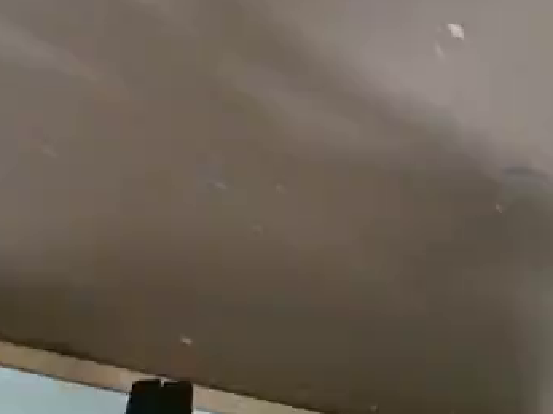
### Estimate the camera's range to the surface at (x=483, y=182).
22.2 cm

### Estimate the camera's range to the surface at (x=40, y=265).
22.0 cm

### Estimate the camera's range to the surface at (x=109, y=156).
20.4 cm

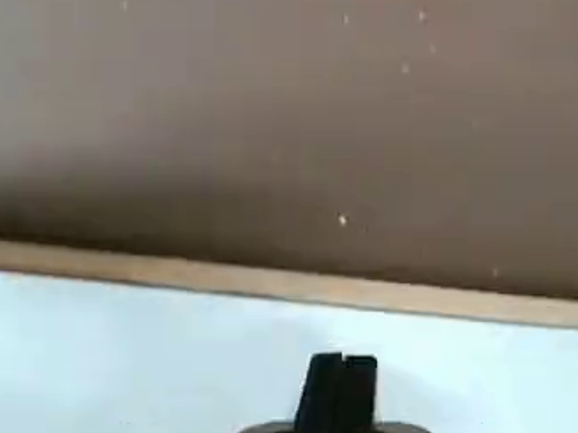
### Estimate the camera's range to the surface at (x=233, y=154).
21.2 cm

### Estimate the camera's range to the surface at (x=293, y=405).
23.5 cm

### Estimate the camera's range to the surface at (x=564, y=101).
18.6 cm

